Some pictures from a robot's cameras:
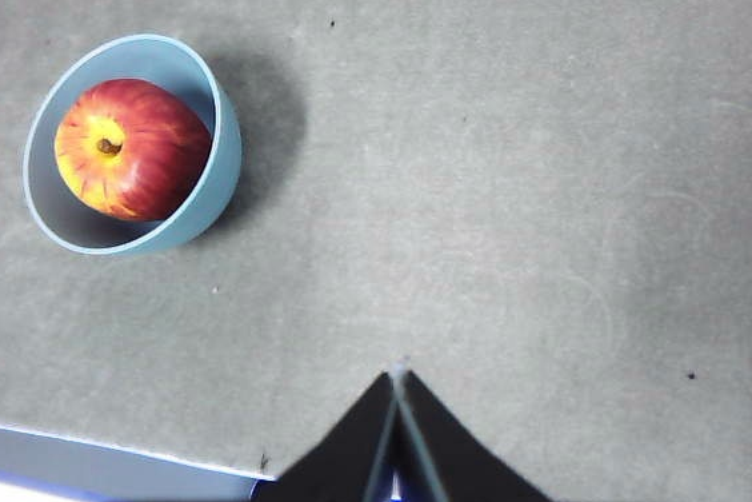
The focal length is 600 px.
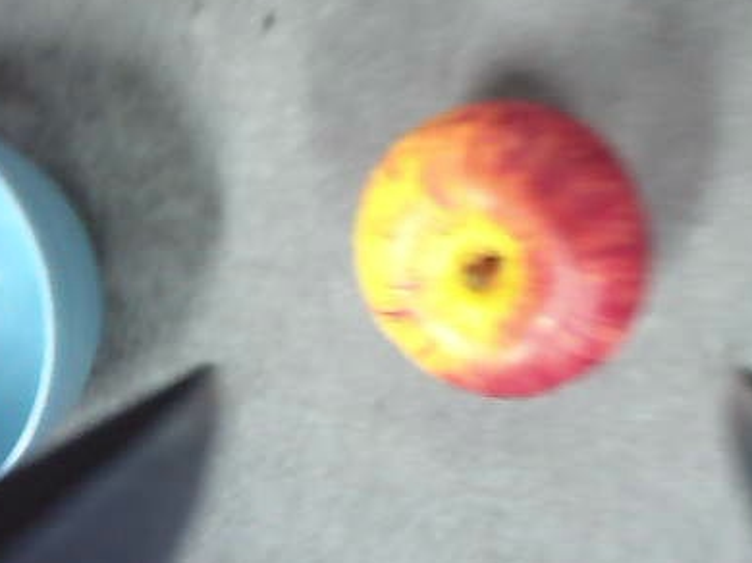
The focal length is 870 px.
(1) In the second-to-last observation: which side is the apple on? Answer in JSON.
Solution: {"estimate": "left"}
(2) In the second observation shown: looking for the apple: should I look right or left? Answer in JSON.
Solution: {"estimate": "right"}
